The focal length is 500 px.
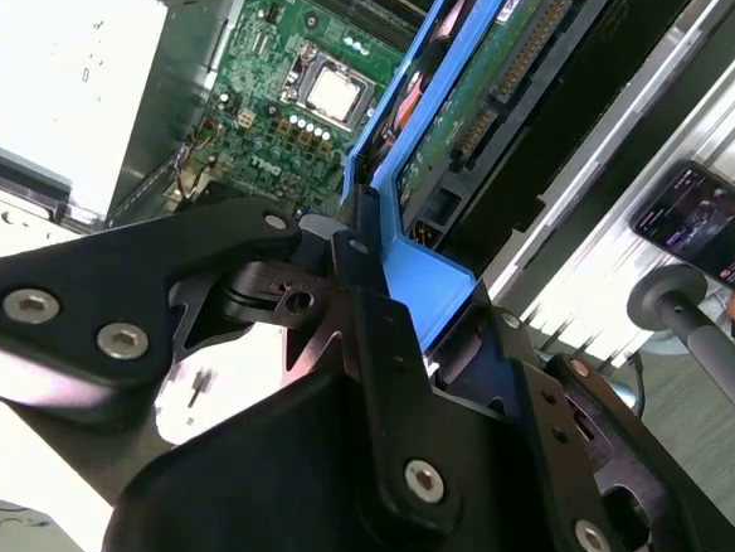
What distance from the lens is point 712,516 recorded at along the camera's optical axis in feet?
0.288

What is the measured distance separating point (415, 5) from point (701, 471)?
2.292 meters

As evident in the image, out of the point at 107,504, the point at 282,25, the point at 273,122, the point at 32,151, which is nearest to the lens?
the point at 107,504

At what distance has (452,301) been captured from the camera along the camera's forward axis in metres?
0.131

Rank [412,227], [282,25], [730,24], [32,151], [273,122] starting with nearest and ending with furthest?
[412,227], [730,24], [32,151], [282,25], [273,122]

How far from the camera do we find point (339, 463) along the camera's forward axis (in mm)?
70

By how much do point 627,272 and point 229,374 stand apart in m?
0.446

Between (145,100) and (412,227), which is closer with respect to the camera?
(412,227)

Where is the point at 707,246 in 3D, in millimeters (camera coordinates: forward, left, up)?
(482, -335, 29)

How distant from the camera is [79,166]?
11.20 inches

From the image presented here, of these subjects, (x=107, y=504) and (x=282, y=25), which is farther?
(x=282, y=25)

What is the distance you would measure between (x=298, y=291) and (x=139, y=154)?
9.77 inches

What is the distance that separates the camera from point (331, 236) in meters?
0.123

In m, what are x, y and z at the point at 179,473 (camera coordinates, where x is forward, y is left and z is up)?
(0.059, 0.022, -0.023)

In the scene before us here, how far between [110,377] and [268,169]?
0.387 metres

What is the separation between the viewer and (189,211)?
10.0 centimetres

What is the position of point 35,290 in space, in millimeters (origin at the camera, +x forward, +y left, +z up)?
(69, 46, -2)

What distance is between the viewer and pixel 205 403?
0.593 metres

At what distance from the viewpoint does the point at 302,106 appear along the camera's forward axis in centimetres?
39.8

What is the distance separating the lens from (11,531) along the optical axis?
6.219ft

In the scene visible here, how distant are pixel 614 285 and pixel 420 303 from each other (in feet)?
1.502

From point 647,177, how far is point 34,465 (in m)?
0.510
